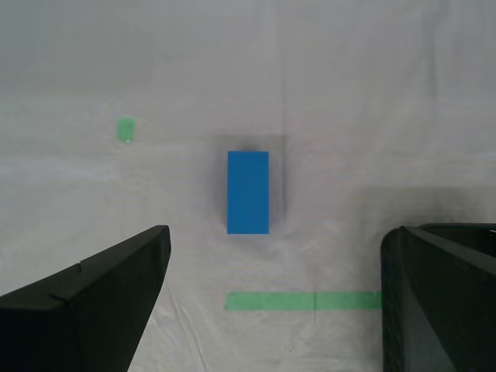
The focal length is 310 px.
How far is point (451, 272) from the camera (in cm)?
8.0
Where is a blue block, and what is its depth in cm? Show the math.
Position in the image: (246, 166)
Edge pixels: (248, 151), (248, 233)
Apparent span = 233 - 151 = 82 px
Physical span ~ 7.8 cm
Depth = focal length * physical span / apparent span = 310 * 7.8 / 82 = 29.5 cm
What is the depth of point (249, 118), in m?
0.329
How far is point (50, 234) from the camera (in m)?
0.314
